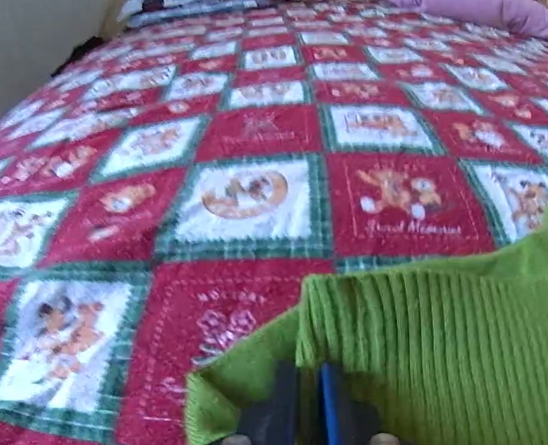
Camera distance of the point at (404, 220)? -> 8.3 inches
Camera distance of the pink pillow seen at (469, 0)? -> 34.1 inches
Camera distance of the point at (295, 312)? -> 5.6 inches
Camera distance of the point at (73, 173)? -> 12.4 inches
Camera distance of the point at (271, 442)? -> 2.8 inches
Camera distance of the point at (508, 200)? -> 8.7 inches
